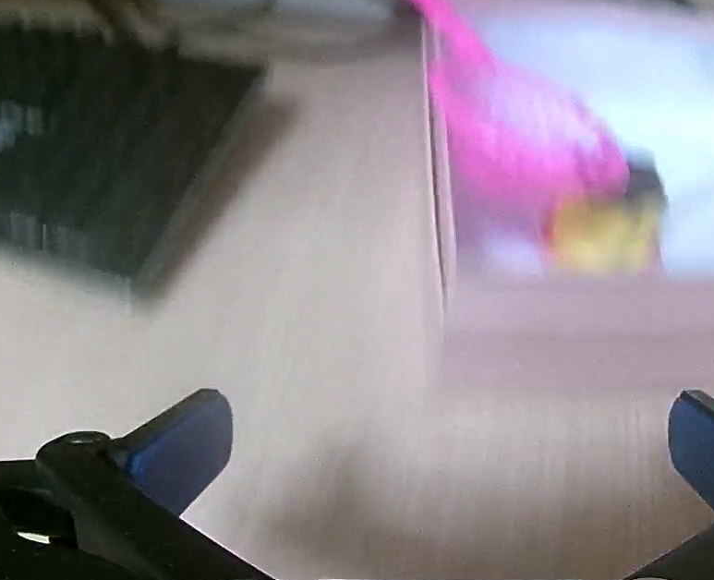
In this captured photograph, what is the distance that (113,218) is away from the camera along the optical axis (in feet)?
0.87

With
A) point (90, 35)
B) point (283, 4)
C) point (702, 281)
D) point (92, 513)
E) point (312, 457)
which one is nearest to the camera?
point (92, 513)

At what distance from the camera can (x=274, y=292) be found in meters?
0.28

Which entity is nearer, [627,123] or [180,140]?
[180,140]

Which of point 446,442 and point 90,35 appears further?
point 90,35

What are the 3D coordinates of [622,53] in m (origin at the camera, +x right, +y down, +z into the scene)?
(0.141, -0.127, 0.337)

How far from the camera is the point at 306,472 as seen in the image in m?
0.22

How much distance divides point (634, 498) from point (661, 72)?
243 mm

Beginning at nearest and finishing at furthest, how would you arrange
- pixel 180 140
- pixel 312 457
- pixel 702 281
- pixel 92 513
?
pixel 92 513
pixel 702 281
pixel 312 457
pixel 180 140

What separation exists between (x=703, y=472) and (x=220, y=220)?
0.23 m

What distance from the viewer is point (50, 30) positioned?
32.9 cm

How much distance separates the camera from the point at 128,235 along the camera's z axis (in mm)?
262

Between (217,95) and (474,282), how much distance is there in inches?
6.83

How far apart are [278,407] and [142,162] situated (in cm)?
11.9

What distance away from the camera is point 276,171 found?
1.066 feet

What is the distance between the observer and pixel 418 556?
0.20m

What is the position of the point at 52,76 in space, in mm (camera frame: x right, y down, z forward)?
(-154, -101, 309)

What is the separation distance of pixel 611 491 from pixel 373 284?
0.401 feet

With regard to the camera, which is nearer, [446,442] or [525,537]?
[525,537]

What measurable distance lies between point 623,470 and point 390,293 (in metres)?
0.11

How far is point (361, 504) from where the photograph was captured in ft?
0.71

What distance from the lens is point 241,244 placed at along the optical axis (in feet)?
0.96

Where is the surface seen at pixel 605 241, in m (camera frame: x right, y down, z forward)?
(0.095, -0.018, 0.254)
